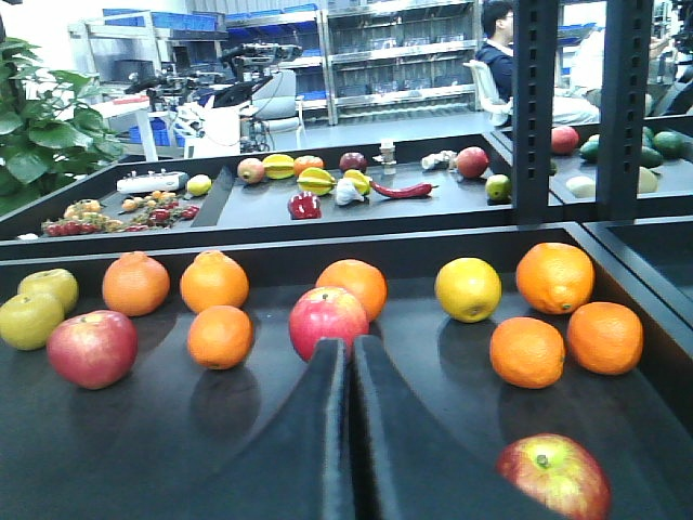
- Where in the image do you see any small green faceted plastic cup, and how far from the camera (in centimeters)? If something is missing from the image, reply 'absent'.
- absent
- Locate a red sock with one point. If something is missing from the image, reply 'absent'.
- absent
